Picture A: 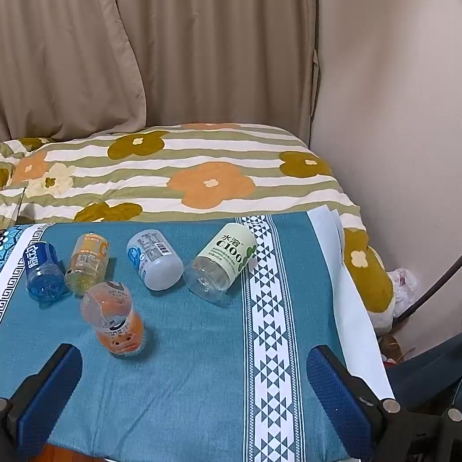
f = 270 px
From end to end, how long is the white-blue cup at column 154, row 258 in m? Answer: 0.093
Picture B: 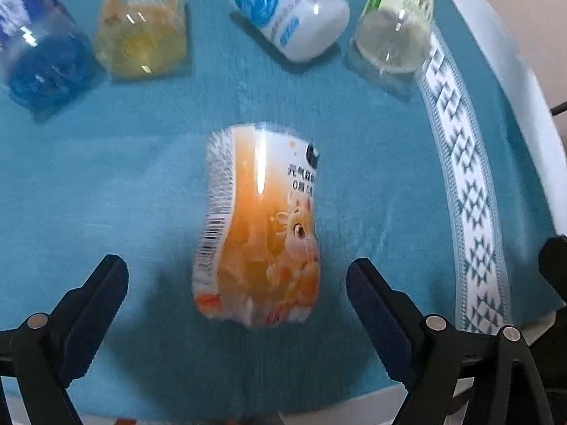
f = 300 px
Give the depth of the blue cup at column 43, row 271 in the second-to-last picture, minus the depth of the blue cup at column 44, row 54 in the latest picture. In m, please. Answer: 0.209
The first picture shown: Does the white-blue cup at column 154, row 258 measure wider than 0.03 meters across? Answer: yes
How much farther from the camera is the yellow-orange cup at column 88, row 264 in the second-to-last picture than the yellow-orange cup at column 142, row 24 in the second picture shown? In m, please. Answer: 0.213
